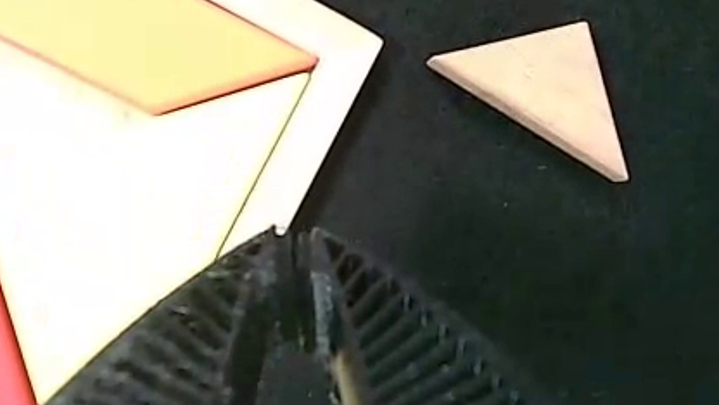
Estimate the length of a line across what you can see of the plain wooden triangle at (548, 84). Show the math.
Real size ≈ 2.6 cm
Opposite edges: (523, 125), (587, 24)
Apparent size = √((587 − 523)² + (125 − 24)²) = 120 px
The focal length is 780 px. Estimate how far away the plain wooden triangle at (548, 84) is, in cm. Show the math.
Depth = focal length × real size ÷ apparent size = 780 × 2.6 ÷ 120 = 16.9 cm
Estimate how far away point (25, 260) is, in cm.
15.9
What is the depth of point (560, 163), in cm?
17.4
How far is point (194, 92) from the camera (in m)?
0.162
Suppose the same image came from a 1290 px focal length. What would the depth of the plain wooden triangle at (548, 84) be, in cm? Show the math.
Depth = focal length × real size ÷ apparent size = 1290 × 2.6 ÷ 120 = 27.9 cm
